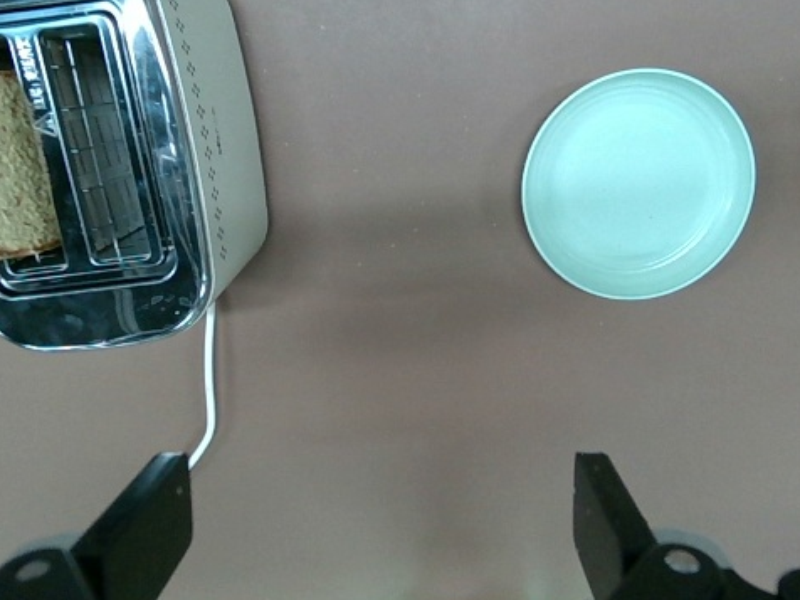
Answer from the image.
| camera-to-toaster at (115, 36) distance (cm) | 36.1 |
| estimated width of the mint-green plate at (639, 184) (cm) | 19.8 |
